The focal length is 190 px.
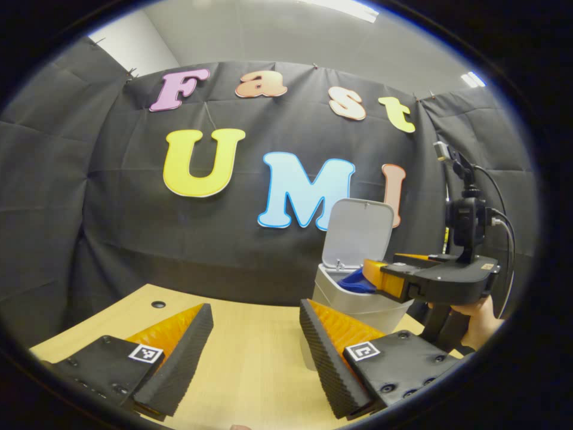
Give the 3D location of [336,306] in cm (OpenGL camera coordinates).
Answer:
(10.2, -19.1, -31.2)

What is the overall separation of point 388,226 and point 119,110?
1.43 meters

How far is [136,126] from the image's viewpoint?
0.63m

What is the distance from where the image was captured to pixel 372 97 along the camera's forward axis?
0.83 meters

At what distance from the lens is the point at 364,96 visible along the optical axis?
32.09 inches

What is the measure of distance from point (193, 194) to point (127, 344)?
2.393 ft

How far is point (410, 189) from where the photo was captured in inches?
33.18

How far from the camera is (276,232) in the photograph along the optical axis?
75.5 cm

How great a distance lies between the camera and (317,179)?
0.77 meters

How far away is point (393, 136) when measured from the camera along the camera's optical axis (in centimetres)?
84.7

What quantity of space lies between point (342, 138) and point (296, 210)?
1.457 feet

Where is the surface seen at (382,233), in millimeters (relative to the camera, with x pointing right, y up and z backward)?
(299, -59, -532)

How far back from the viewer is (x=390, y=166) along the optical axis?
2.666ft

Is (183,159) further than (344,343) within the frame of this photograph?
Yes

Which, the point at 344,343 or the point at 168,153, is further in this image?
the point at 168,153

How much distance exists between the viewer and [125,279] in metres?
0.63

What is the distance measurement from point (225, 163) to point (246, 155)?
0.09 m

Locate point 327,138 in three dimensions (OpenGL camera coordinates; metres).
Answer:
(0.199, 0.387, -0.784)

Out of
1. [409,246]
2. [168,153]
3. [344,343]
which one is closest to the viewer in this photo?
[344,343]

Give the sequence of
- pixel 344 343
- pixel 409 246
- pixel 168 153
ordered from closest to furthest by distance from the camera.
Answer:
pixel 344 343, pixel 168 153, pixel 409 246

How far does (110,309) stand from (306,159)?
102.8 cm

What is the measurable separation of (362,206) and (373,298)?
0.31 m
